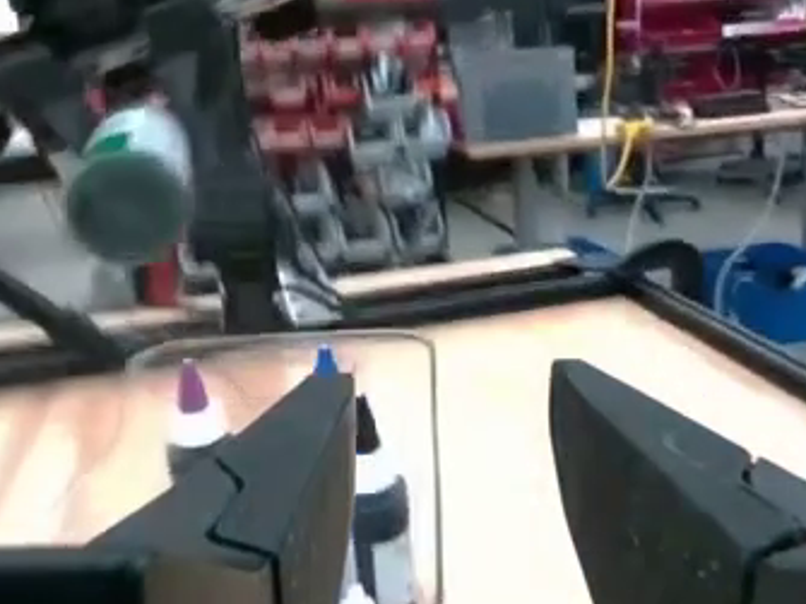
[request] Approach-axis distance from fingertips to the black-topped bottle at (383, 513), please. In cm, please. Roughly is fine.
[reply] 17 centimetres
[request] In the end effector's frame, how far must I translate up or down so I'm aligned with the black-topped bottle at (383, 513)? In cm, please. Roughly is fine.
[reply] 16 centimetres down
